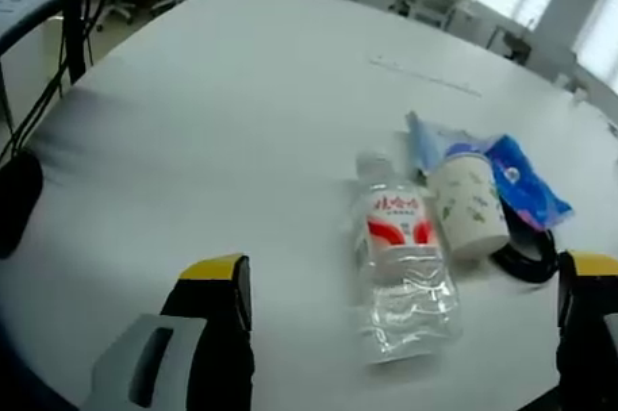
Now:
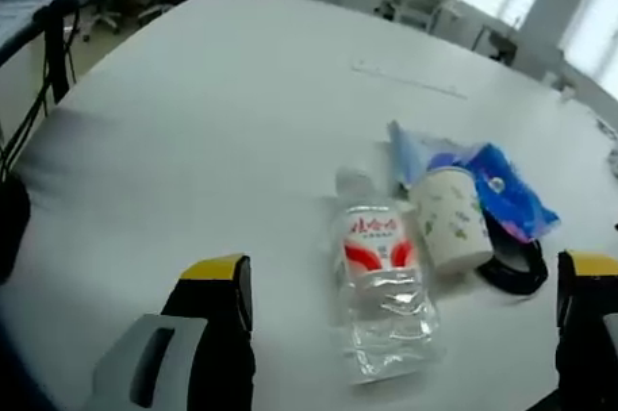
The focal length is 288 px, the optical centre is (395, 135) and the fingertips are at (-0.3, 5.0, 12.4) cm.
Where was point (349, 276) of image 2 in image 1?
[371, 252]
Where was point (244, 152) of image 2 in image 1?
[263, 136]
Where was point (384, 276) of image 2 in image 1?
[407, 252]
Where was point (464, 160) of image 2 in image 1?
[481, 149]
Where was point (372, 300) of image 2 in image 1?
[394, 277]
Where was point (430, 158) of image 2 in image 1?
[448, 148]
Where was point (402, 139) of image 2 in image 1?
[420, 130]
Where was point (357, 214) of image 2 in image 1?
[381, 191]
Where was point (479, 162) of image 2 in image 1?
[495, 152]
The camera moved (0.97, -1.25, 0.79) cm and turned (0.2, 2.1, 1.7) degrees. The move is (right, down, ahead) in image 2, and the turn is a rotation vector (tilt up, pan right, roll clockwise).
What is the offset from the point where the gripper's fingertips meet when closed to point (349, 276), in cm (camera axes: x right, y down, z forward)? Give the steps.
In image 1: (371, 252)
Lens distortion: too large to triangulate
Depth ≈ 16.2 cm
Right of the camera ≈ -2.9 cm
Down from the camera ≈ 8.8 cm
Offset = (right, down, depth) − fingertips = (-2.9, 8.8, 16.2) − (-0.3, 5.0, 12.4) = (-2.6, 3.8, 3.8) cm
Between the fingers? no
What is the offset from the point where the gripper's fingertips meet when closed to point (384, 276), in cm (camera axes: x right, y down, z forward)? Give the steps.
In image 1: (407, 252)
Lens distortion: too large to triangulate
Depth ≈ 15.7 cm
Right of the camera ≈ -0.7 cm
Down from the camera ≈ 8.4 cm
Offset = (right, down, depth) − fingertips = (-0.7, 8.4, 15.7) − (-0.3, 5.0, 12.4) = (-0.4, 3.4, 3.3) cm
Between the fingers? no
